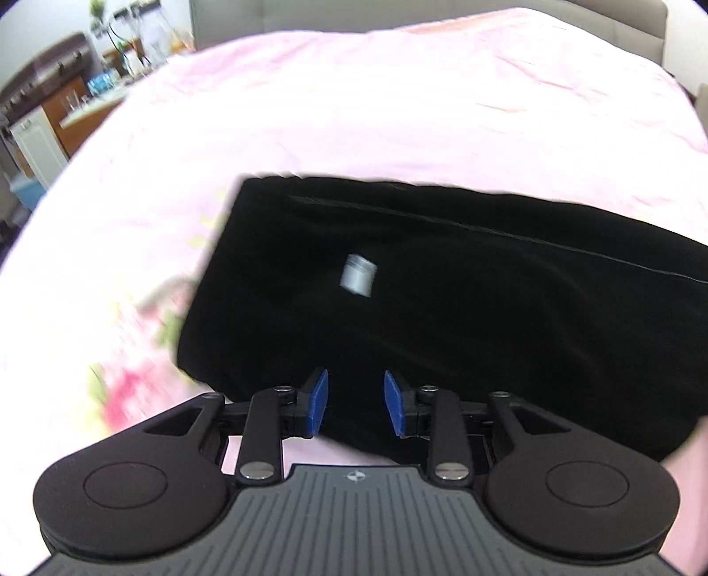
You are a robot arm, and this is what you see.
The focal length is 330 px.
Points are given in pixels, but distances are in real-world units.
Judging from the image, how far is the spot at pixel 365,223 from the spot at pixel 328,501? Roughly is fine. 22 cm
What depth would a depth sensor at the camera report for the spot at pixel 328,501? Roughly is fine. 5 cm
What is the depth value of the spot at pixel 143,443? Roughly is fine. 6 cm
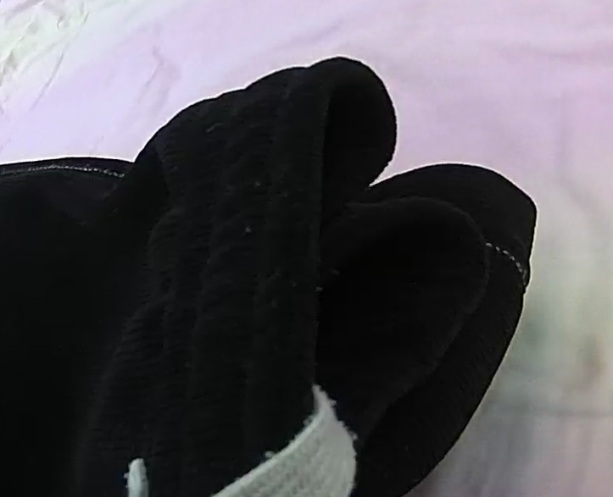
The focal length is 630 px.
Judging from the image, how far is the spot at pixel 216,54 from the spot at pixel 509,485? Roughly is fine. 42 cm
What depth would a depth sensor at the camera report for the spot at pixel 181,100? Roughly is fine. 52 cm
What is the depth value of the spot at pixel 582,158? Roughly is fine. 30 cm
